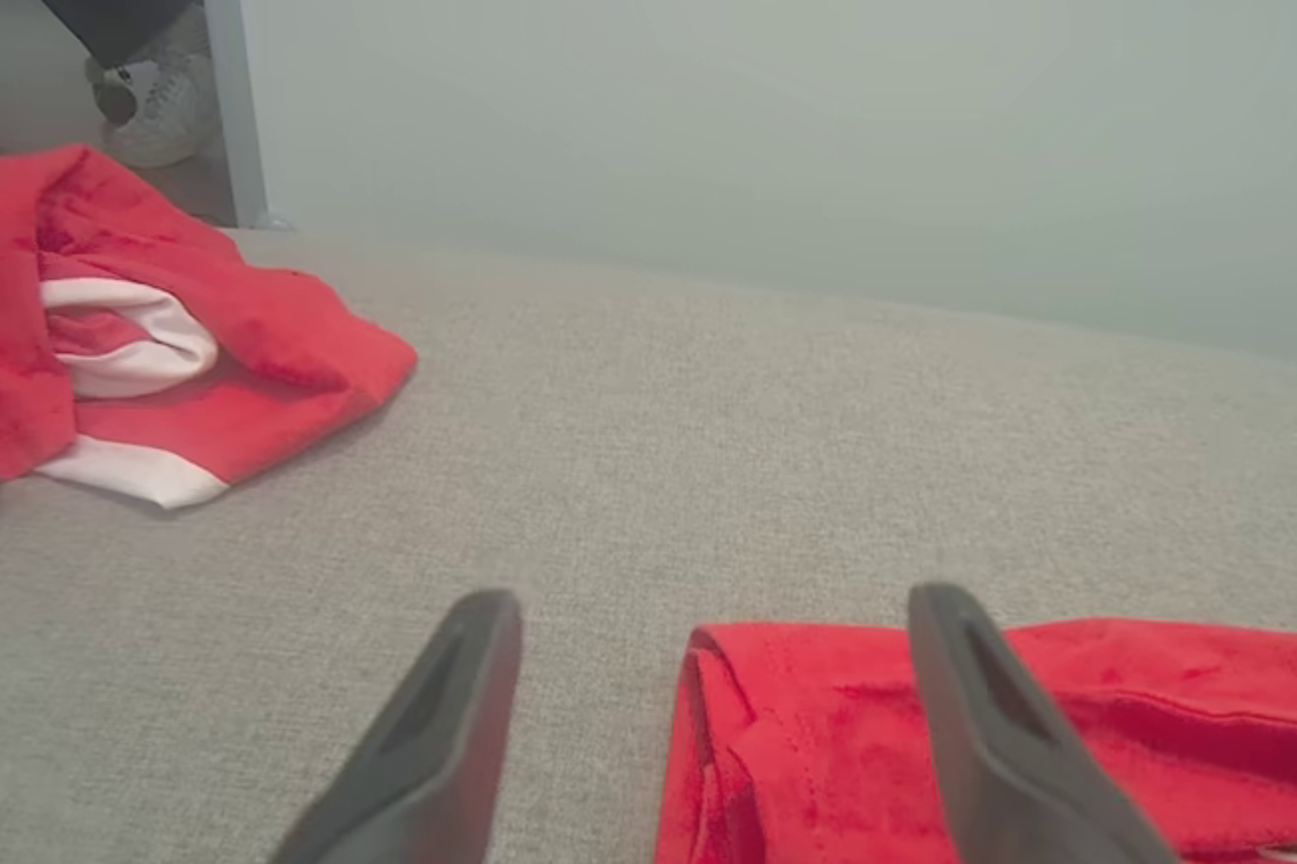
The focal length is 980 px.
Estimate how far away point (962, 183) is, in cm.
75.6
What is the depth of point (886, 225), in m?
0.779
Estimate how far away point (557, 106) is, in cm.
73.8
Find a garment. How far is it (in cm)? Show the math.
Location: (4, 324)
Endpoints: (4, 160), (70, 479)
Apparent size = √((70 - 4)² + (479 - 160)²) = 326 px
Physical size ≈ 10.0 cm
Distance from the camera = focal length · physical size / apparent size = 980 · 10.0 / 326 = 30.1 cm
